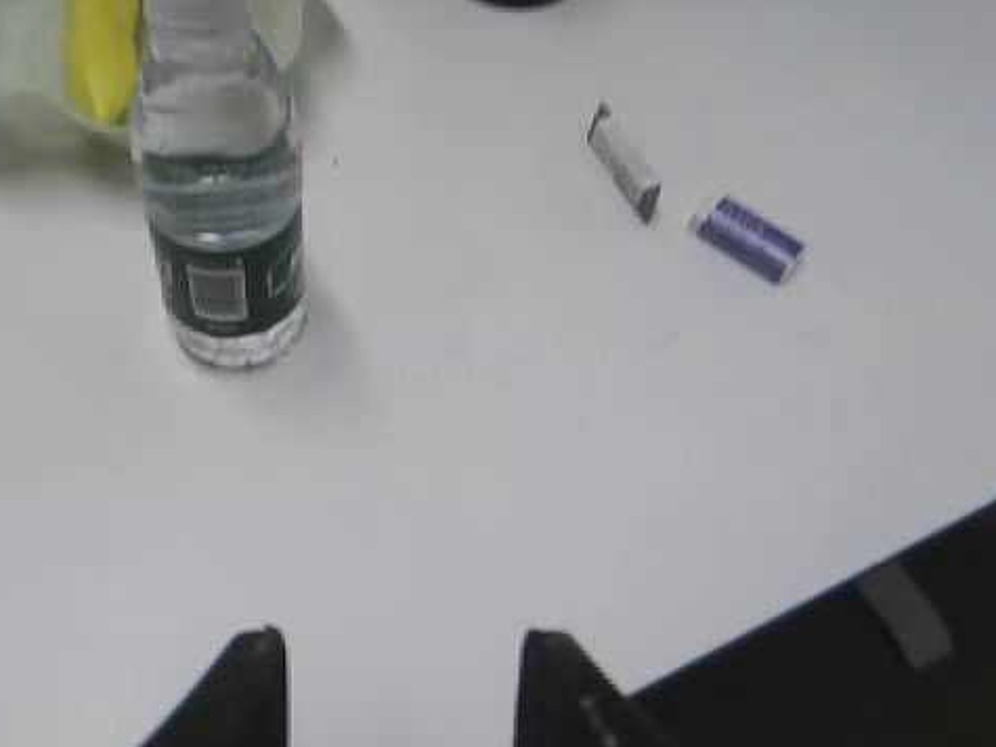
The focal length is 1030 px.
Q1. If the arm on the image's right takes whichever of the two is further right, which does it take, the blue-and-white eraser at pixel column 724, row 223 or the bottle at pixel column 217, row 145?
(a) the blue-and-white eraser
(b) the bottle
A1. a

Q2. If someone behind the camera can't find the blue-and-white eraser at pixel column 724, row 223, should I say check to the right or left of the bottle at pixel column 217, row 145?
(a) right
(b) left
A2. a

